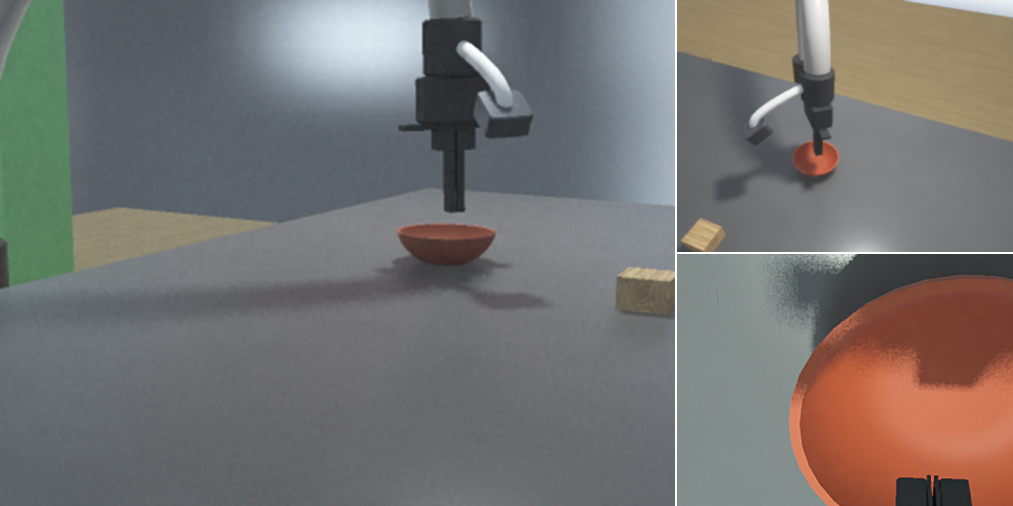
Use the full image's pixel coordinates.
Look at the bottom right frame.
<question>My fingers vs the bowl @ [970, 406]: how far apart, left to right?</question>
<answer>Right by 16 millimeters.</answer>
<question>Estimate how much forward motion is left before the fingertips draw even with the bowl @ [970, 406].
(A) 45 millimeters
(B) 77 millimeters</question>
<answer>A</answer>
